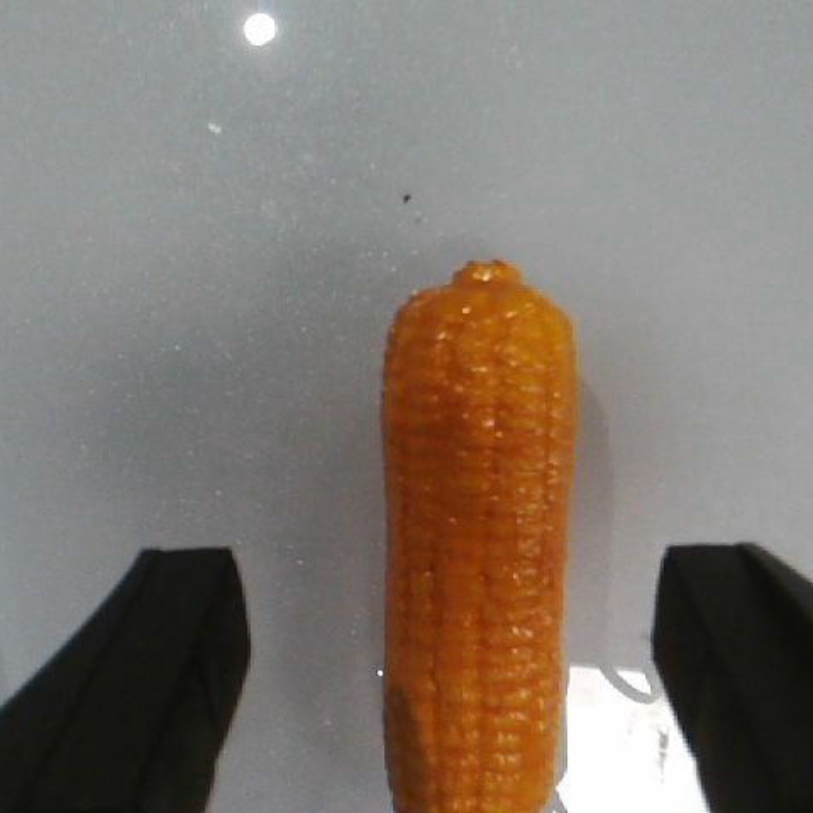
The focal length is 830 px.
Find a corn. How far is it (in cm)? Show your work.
Location: (478, 373)
Opposite edges: (388, 536), (564, 536)
Apparent size = 564 - 388 = 176 px
Physical size ~ 3.7 cm
Depth = focal length * physical size / apparent size = 830 * 3.7 / 176 = 17.4 cm
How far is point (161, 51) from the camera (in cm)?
23.2
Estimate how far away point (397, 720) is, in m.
0.177
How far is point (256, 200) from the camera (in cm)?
22.7
